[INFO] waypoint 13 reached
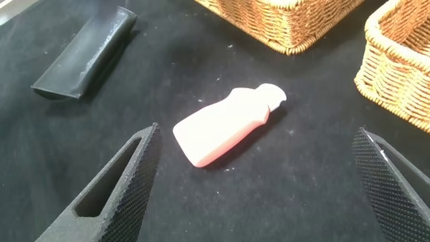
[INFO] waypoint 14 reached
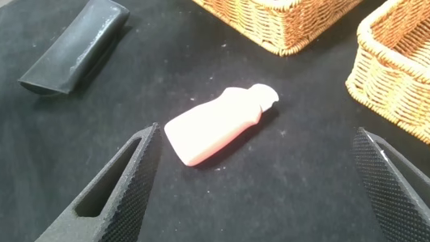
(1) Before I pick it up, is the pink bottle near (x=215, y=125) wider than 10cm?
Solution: No.
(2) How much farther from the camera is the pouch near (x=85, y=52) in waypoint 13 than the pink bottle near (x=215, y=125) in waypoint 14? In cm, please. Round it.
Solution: 11cm.
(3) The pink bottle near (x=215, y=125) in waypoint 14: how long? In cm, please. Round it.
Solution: ~12cm.
